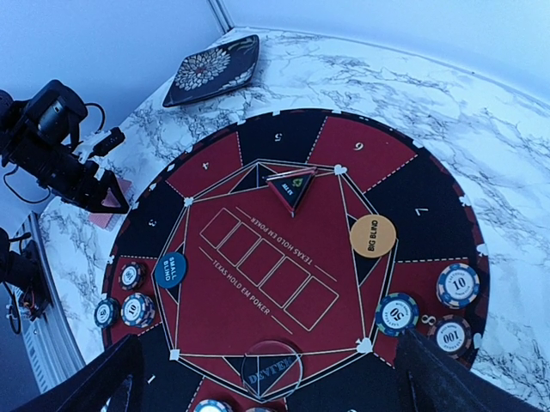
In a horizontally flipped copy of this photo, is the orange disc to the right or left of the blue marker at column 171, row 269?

Left.

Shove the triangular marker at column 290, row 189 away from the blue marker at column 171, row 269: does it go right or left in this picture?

Right.

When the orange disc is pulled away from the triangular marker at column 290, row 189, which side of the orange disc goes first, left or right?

Right.

